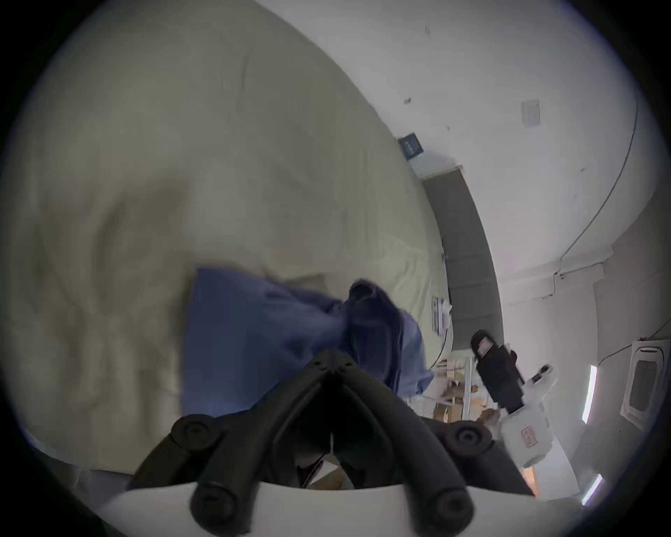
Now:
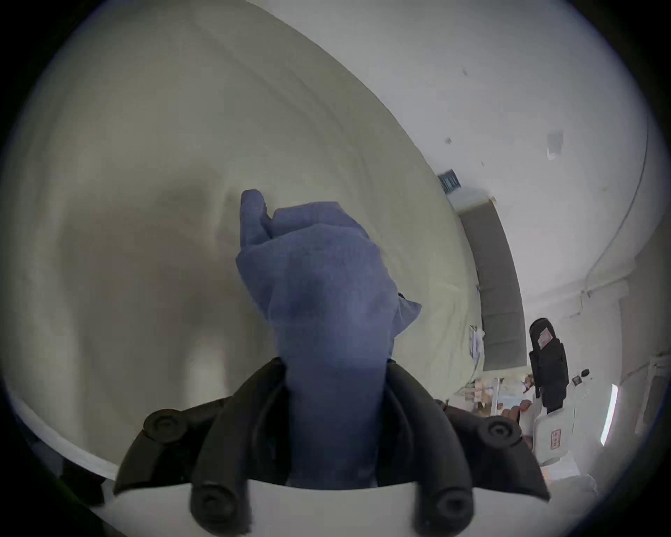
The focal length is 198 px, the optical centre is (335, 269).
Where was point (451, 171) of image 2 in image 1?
[412, 134]
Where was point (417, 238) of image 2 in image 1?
[332, 158]
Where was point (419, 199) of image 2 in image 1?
[352, 130]
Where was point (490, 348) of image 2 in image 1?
[459, 324]
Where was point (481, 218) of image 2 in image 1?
[446, 185]
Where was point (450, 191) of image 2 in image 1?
[412, 156]
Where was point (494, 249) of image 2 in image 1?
[461, 217]
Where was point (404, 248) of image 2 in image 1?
[291, 154]
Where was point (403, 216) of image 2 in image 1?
[306, 125]
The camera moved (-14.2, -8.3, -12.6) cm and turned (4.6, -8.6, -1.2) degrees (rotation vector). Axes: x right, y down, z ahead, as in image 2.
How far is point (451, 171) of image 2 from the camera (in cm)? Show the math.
Same point in image 1: (412, 134)
Lens distortion: too large to triangulate
Depth ≈ 106.3 cm
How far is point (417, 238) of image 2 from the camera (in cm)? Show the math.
Same point in image 1: (332, 158)
Lens distortion: too large to triangulate
Depth ≈ 41.9 cm
